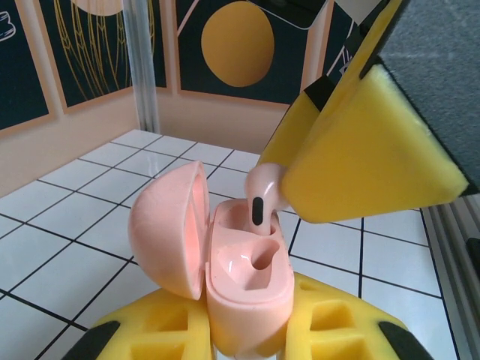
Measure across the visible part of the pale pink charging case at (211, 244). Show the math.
True size ≈ 4.7 cm
Edge pixels: (152, 183), (286, 323)
Size in pixels = √((286 − 152)² + (323 − 183)²) = 194 px
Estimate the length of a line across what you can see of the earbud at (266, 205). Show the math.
True size ≈ 2.1 cm
Edge pixels: (263, 164), (269, 234)
Size in pixels = √((269 − 263)² + (234 − 164)²) = 70 px
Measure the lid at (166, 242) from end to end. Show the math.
True size ≈ 3.0 cm
Edge pixels: (163, 287), (173, 169)
Size in pixels = √((173 − 163)² + (287 − 169)²) = 118 px
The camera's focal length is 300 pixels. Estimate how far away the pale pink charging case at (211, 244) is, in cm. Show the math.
Distance = focal length × true size ÷ size in pixels = 300 × 4.7 ÷ 194 = 7.3 cm
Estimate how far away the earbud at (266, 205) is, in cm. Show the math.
Distance = focal length × true size ÷ size in pixels = 300 × 2.1 ÷ 70 = 9.0 cm
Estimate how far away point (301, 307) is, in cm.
7.2
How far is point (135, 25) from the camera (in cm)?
70.9
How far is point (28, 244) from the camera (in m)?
0.423
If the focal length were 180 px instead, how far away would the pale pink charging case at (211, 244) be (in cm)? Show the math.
Distance = focal length × true size ÷ size in pixels = 180 × 4.7 ÷ 194 = 4.4 cm
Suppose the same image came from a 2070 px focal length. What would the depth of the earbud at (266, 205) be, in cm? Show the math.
Distance = focal length × true size ÷ size in pixels = 2070 × 2.1 ÷ 70 = 62.1 cm
